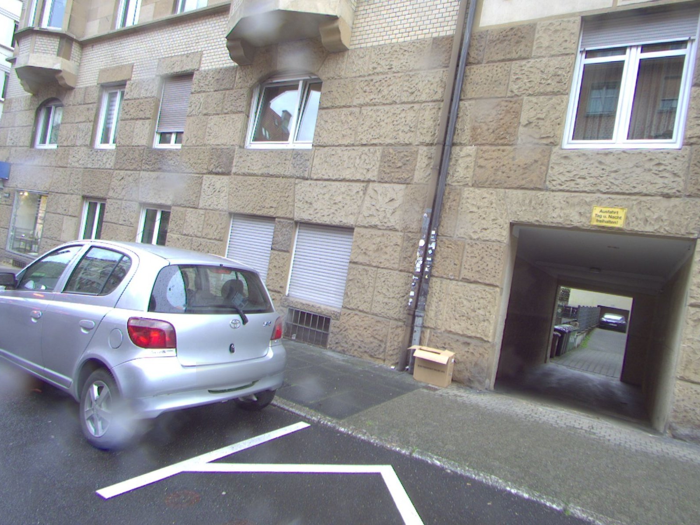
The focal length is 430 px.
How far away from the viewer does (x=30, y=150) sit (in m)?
15.3

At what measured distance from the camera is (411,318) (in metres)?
6.64

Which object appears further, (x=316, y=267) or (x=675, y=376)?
(x=316, y=267)

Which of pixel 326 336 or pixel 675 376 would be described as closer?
pixel 675 376

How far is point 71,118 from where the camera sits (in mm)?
13867

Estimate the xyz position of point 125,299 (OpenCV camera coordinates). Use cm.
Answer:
(-167, 26, 333)

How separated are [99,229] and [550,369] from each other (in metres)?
14.0

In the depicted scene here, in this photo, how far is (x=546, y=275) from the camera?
1211 cm

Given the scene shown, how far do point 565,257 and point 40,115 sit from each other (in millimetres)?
17109

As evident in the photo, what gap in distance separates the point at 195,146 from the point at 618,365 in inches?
630

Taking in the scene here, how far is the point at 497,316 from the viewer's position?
20.0 ft

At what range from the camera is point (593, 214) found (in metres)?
5.46

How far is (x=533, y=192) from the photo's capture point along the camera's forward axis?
5.95m

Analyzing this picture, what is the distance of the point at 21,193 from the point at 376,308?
585 inches

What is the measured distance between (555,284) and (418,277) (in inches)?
360

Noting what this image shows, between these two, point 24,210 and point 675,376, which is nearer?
point 675,376

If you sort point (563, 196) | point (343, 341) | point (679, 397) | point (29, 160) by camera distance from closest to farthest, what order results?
point (679, 397) → point (563, 196) → point (343, 341) → point (29, 160)

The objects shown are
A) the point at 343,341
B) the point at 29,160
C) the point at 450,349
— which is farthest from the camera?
the point at 29,160

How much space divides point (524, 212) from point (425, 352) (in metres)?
2.43

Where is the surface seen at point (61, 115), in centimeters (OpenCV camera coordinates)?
(-1021, -500, 1617)

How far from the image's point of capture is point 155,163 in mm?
11090

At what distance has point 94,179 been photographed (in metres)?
12.7

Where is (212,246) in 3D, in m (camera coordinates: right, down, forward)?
(-2.97, -0.32, 9.61)
